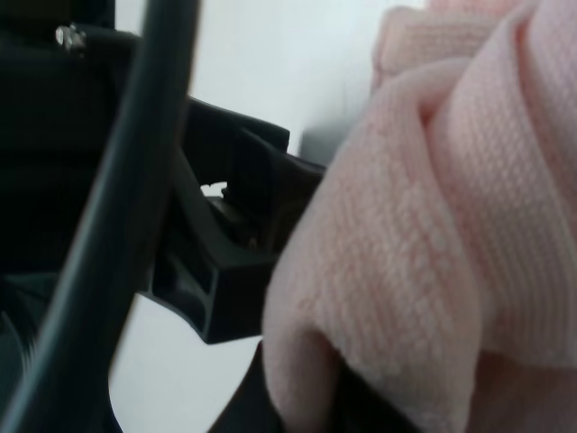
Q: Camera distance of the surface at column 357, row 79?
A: 8.4 in
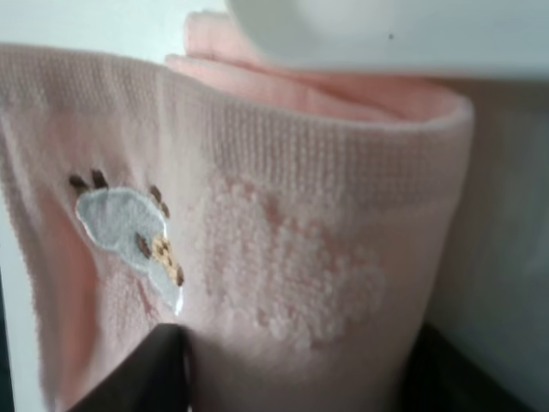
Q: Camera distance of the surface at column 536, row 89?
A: 3.6 in
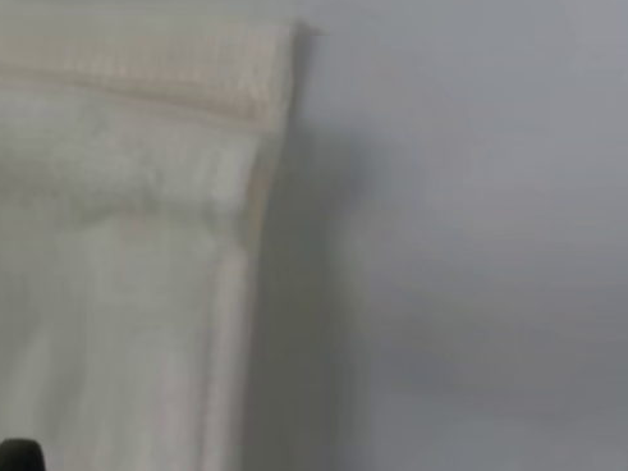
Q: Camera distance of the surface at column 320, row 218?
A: 6.4 in
